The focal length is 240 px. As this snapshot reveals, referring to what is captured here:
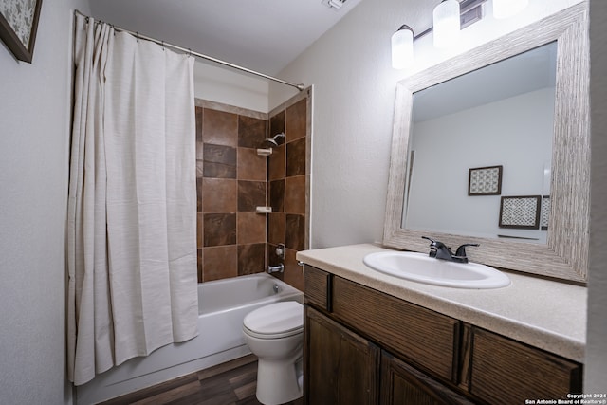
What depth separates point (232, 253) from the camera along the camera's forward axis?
2.42 m

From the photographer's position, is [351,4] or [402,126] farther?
[351,4]

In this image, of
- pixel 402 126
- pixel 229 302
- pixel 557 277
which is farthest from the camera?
pixel 229 302

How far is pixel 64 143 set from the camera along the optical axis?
3.85 feet

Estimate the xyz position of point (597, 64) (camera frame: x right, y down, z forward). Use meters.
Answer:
(0.31, -0.15, 0.26)

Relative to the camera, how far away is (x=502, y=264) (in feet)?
2.96

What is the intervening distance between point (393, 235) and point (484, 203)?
0.43 m

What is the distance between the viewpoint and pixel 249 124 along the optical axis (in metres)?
2.52

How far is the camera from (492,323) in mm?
545

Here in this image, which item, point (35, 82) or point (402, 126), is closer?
point (35, 82)

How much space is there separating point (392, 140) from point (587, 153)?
72 centimetres

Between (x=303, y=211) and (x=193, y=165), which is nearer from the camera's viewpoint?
(x=193, y=165)

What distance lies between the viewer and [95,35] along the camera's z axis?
4.53 ft

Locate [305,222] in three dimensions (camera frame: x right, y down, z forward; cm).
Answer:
(2, 16, 199)

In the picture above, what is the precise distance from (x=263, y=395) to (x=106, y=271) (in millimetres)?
1143

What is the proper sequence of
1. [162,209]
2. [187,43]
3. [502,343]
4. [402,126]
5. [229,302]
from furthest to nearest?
[229,302] > [187,43] > [162,209] > [402,126] > [502,343]

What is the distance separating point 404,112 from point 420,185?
15.6 inches

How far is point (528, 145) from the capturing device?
2.89 feet

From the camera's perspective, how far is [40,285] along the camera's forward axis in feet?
2.79

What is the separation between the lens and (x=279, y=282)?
7.57 feet

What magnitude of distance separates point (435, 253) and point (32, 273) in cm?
146

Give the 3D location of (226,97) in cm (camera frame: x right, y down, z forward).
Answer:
(-76, -104, 238)

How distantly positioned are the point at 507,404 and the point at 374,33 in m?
1.72
